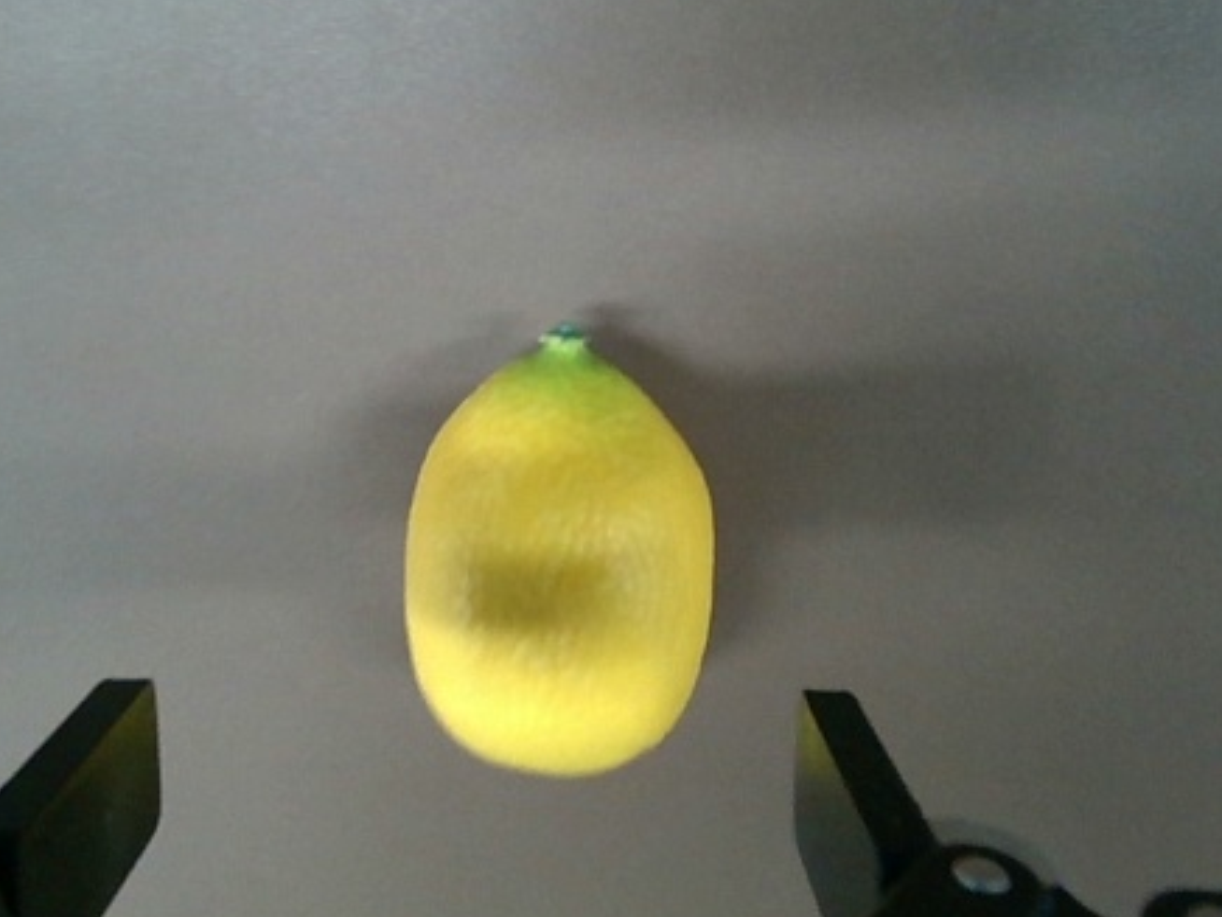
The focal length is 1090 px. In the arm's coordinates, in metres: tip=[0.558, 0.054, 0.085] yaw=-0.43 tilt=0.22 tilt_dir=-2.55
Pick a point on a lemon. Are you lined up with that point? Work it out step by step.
Lemon: pixel (559, 522)
Where the gripper would land: (507, 637)
Gap right in the picture ≈ 0.009 m
Gap up in the picture ≈ 0.021 m
Picture right, in the arm's axes = (cos(yaw), sin(yaw)) = (cos(-0.43), sin(-0.43)) = (0.909, -0.417)
Picture up, in the arm's axes = (-sin(yaw), cos(yaw)) = (0.417, 0.909)
Move = gap right · picture right + gap up · picture up = 0.009 · (0.909, -0.417) + 0.021 · (0.417, 0.909) = (0.017, 0.015) m
Target = tip + move = (0.558, 0.054) + (0.017, 0.015) = (0.575, 0.069) m
Distance to move = √(0.017² + 0.015²) = 0.023 m
Lined up (within 0.02 m)? 0.023 ≥ 0.02, so no
